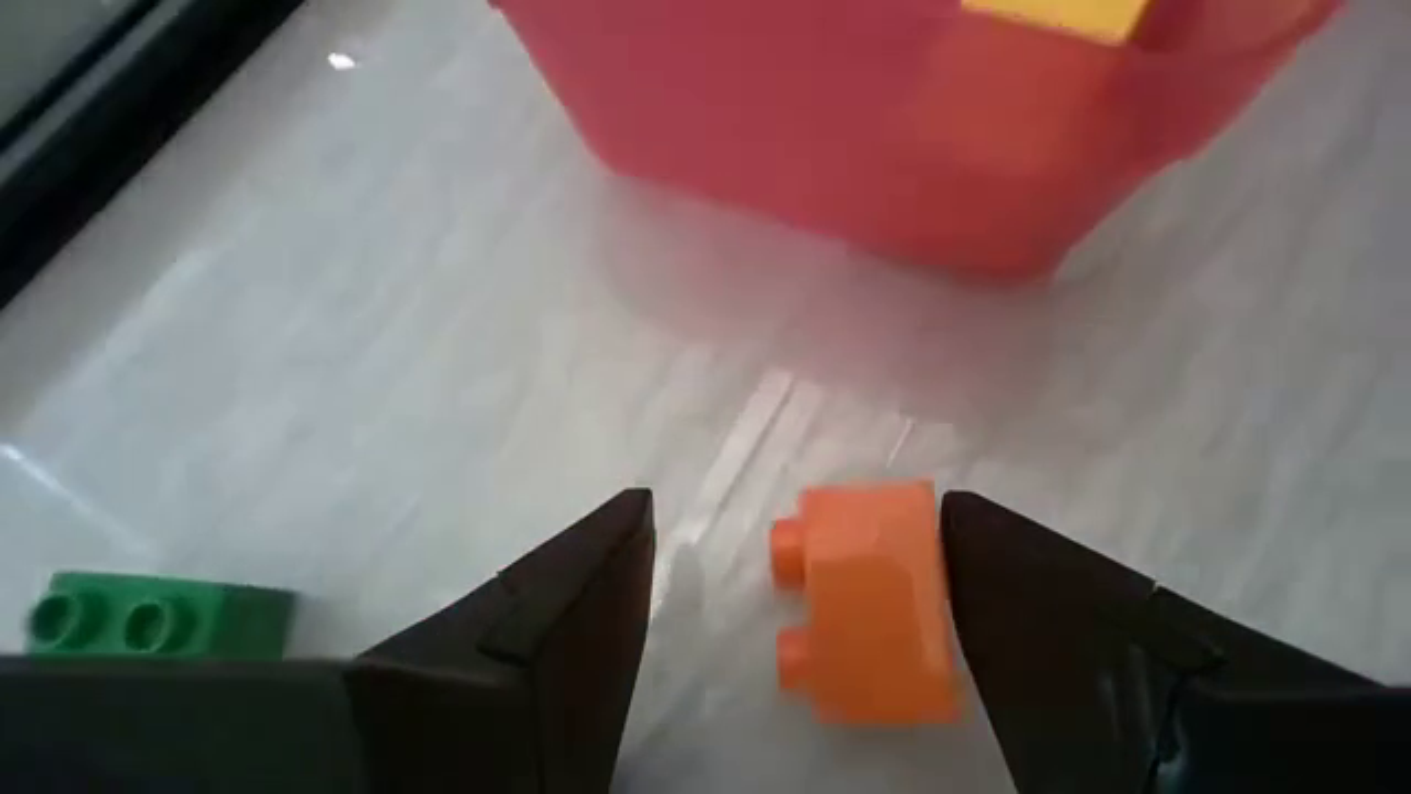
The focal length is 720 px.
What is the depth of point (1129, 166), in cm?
9.6
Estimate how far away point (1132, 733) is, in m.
0.063
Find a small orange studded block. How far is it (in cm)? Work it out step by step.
Position in the image: (867, 601)
Opposite edges: (856, 483), (872, 725)
Size in pixels = √((872 − 856)² + (725 − 483)²) = 243 px
True size ≈ 3.2 cm
Depth = focal length × true size / size in pixels = 720 × 3.2 / 243 = 9.5 cm
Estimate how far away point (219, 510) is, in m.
0.142
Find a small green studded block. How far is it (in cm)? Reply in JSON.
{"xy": [153, 614], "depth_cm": 11.4}
